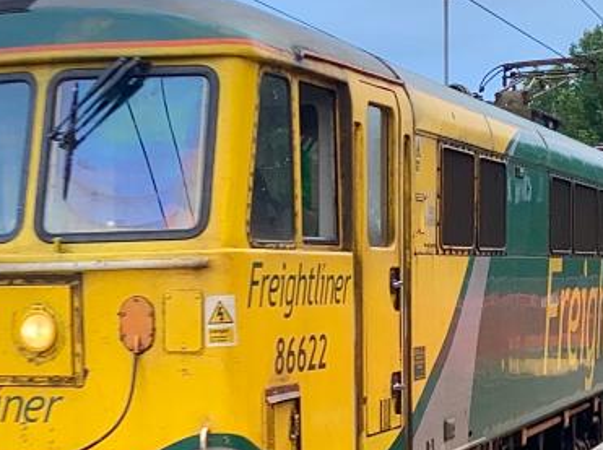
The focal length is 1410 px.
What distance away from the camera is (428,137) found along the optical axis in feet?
25.9

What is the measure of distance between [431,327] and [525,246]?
2.58 meters

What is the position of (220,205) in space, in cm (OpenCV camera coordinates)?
(-32, -8, 560)

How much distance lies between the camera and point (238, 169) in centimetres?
569

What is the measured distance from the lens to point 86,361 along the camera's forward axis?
5552mm

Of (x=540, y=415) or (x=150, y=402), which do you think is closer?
(x=150, y=402)

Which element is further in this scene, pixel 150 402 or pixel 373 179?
pixel 373 179

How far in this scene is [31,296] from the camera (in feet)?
18.4

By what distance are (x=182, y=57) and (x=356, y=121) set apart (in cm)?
118

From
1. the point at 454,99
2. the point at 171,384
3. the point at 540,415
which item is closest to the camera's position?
the point at 171,384

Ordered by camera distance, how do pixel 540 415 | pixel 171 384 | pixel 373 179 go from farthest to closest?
1. pixel 540 415
2. pixel 373 179
3. pixel 171 384

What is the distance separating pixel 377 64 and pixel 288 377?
2.21 metres

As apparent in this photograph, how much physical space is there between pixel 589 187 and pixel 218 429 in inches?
316

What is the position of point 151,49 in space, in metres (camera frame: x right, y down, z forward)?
(-0.61, -0.72, 5.80)

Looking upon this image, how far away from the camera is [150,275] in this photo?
5461 mm

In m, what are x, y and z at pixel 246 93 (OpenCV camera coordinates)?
(-0.23, -0.53, 5.77)

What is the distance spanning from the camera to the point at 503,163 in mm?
9696

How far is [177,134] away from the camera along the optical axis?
18.8 feet

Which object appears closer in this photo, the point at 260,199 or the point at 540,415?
the point at 260,199

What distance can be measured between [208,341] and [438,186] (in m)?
2.98

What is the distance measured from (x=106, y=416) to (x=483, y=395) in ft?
13.5

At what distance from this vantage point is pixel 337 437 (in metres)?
6.41

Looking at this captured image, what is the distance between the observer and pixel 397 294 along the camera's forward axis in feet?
23.8
